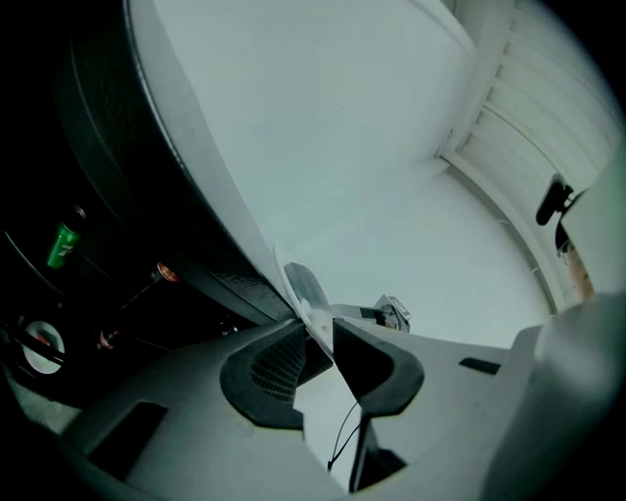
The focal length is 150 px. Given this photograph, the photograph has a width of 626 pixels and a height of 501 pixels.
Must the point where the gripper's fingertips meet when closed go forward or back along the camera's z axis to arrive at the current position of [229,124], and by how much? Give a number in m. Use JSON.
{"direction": "forward", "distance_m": 0.142}

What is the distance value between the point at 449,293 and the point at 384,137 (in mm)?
768

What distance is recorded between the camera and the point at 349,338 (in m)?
0.086

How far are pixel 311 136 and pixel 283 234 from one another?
1.211 ft

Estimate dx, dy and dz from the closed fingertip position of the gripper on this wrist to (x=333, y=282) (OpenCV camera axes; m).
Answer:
(0.065, 0.087, 0.478)

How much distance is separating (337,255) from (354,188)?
321 mm

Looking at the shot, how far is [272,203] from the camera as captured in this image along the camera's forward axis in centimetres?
47.7

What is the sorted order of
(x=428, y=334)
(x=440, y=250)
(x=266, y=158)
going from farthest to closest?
(x=440, y=250), (x=428, y=334), (x=266, y=158)

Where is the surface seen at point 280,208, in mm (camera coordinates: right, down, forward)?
(-124, -139, 507)

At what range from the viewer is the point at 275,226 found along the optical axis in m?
0.545

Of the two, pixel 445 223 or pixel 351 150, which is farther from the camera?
pixel 445 223

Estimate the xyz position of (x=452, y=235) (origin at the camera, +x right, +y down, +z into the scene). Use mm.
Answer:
(801, -74, 678)

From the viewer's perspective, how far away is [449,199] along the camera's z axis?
0.800 meters

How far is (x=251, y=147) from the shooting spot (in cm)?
32.1

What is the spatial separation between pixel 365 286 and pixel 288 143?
1.892 ft

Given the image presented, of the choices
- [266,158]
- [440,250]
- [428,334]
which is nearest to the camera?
[266,158]

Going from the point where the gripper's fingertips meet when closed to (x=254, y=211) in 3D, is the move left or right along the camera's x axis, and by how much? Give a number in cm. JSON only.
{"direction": "left", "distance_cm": 20.8}

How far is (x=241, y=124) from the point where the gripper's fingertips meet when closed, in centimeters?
42.0

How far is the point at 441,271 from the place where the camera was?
58.9 centimetres

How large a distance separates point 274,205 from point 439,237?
851 millimetres

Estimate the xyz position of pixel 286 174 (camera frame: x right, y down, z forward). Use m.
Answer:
(-0.091, -0.231, 0.433)

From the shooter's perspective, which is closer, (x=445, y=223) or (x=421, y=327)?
(x=421, y=327)

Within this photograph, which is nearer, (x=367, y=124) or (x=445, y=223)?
(x=367, y=124)

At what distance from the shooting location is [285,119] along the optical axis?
30.9 centimetres

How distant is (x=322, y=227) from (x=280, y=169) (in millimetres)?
322

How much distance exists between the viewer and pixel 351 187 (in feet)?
2.056

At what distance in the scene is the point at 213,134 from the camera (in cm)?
24.6
